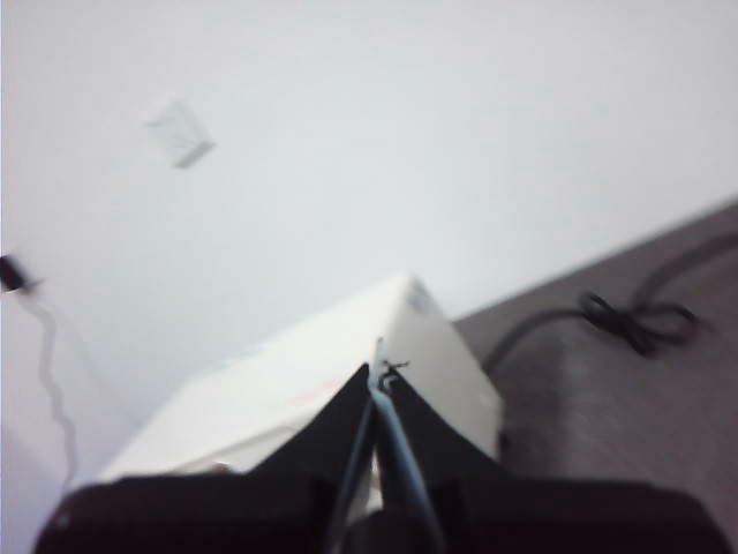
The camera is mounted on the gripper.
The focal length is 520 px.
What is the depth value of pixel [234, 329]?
About 1.025 meters.
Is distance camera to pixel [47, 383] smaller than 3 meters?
Yes.
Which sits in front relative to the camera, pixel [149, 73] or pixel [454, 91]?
Pixel [454, 91].
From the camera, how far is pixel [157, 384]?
About 1.158 meters.
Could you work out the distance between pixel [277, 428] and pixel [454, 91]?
About 0.525 meters.
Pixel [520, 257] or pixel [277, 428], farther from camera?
Pixel [520, 257].
